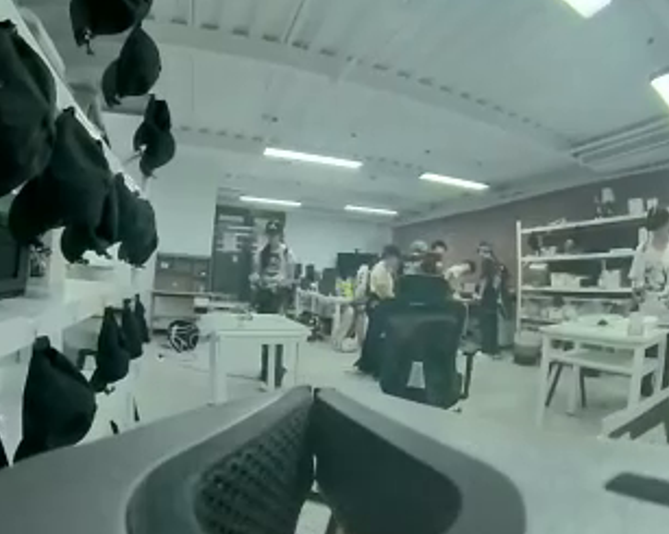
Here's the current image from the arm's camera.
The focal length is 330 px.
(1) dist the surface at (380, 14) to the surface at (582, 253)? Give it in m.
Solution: Approximately 3.801 meters.
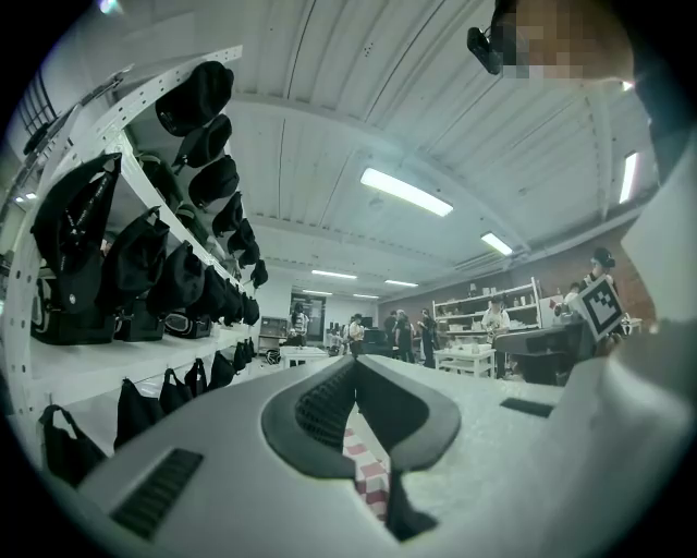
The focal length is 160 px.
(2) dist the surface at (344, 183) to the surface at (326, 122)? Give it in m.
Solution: Approximately 0.906 meters.
